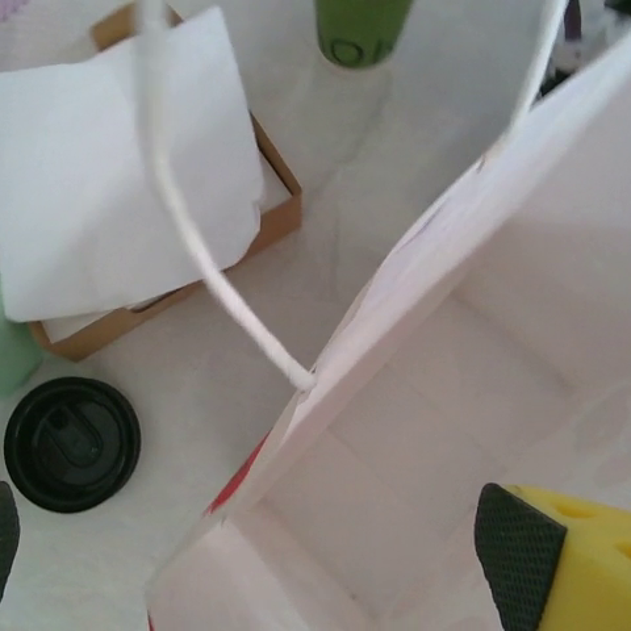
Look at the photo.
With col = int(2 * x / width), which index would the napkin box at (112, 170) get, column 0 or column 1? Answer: Column 0
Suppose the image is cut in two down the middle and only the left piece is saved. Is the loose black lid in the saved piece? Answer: Yes
